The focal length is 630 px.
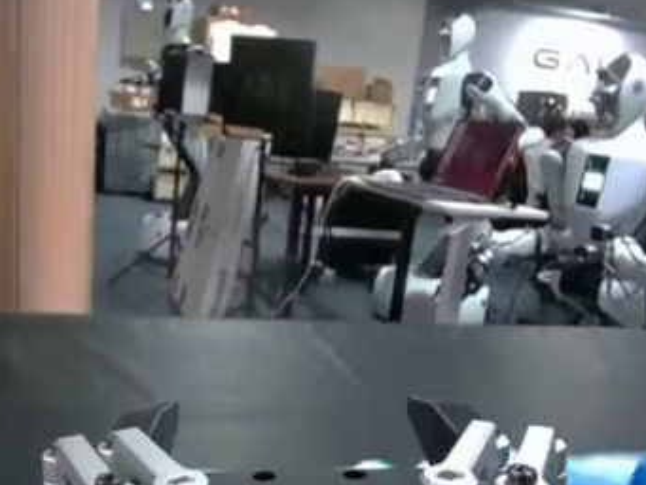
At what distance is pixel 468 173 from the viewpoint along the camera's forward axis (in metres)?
1.958

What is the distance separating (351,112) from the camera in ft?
20.799

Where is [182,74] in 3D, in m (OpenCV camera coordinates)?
(-0.679, -0.804, 2.969)

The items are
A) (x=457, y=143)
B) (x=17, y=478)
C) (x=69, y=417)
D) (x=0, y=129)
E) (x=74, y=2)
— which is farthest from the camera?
(x=457, y=143)

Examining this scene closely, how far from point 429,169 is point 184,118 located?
1.214 m

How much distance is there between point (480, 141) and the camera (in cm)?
198.8

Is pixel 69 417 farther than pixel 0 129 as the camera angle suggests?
No

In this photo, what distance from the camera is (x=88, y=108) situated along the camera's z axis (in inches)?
53.98

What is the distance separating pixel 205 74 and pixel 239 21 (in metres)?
3.511

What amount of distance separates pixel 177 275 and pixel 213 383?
286.1cm

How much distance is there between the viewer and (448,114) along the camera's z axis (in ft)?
9.907

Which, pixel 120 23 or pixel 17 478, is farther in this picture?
pixel 120 23

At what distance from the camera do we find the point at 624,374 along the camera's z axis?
59.3 centimetres

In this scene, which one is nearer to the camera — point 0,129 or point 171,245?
point 0,129

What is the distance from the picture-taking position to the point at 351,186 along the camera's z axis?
6.905 feet

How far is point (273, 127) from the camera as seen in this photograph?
7.277ft

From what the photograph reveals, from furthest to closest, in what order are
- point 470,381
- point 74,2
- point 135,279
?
1. point 135,279
2. point 74,2
3. point 470,381

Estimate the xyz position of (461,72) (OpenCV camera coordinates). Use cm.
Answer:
(63.6, -78.7, 298.5)

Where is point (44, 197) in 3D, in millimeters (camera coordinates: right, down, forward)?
(-729, -117, 1571)

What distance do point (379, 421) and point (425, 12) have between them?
626.6 cm

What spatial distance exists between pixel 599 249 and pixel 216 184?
1623 mm

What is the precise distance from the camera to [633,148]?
1951 mm

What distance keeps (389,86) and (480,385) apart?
237.07 inches
